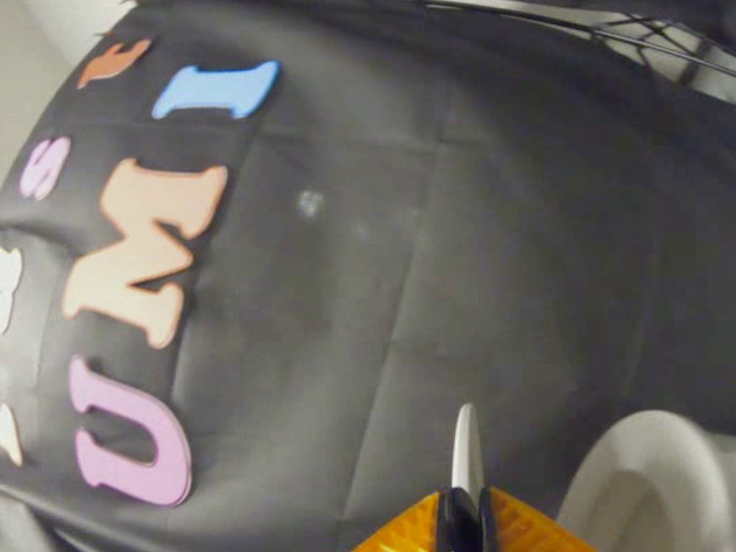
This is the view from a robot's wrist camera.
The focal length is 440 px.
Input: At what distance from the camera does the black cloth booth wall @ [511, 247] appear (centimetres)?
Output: In camera coordinates, the black cloth booth wall @ [511, 247] has a depth of 48.9 centimetres.
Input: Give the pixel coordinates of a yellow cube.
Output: No yellow cube in view, so I can't say.
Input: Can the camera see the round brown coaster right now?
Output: nope
